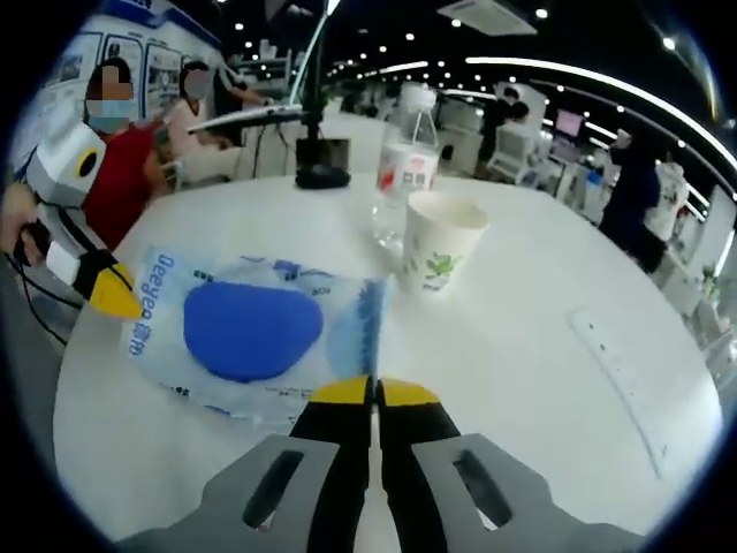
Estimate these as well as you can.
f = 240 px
Grasp planning: width of the paper cup at <446, 225> in mm?
57 millimeters.
